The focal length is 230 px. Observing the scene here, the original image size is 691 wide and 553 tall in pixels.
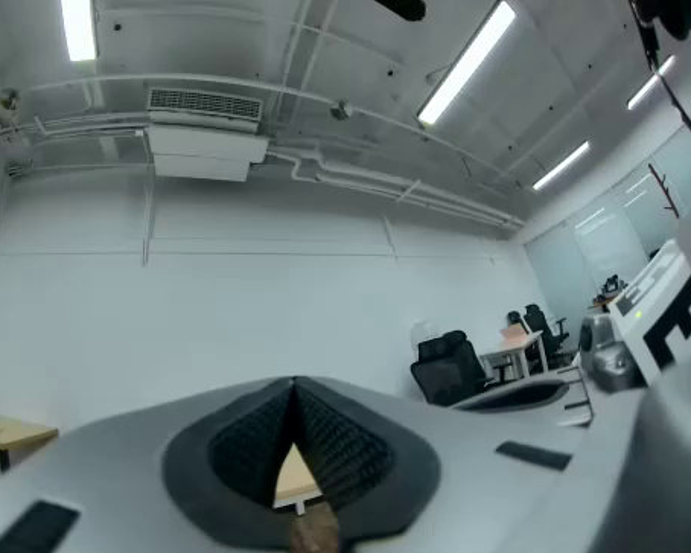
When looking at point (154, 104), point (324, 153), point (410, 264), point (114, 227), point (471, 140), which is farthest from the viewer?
point (471, 140)

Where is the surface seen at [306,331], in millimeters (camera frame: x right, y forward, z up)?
(-285, 1701, -419)

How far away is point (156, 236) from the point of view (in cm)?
135.9

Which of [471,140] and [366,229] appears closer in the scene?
[366,229]

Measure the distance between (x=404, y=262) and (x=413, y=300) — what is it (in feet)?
1.43

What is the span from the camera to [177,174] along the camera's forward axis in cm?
143.6

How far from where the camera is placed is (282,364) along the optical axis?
1.51 metres

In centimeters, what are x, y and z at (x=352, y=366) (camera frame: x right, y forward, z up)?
(6.9, 177.3, -70.6)

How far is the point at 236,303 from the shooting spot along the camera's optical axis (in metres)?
1.51

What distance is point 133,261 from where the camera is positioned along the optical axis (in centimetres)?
120.6

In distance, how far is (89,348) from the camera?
2.826ft

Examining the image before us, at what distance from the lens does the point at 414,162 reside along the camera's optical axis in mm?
2912

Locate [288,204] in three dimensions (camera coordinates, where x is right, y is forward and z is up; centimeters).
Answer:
(-53.7, 211.4, 70.1)

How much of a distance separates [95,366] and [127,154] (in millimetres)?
1837

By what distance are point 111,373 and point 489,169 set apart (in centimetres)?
526.5

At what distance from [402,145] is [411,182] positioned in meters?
0.88

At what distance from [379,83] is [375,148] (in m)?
0.69

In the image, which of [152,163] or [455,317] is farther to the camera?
[455,317]

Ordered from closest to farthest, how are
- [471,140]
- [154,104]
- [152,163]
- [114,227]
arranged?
[154,104] → [114,227] → [152,163] → [471,140]

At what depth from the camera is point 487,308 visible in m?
3.08

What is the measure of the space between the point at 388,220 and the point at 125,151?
2893 millimetres

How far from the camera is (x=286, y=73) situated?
1.32 metres

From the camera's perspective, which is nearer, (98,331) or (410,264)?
(98,331)
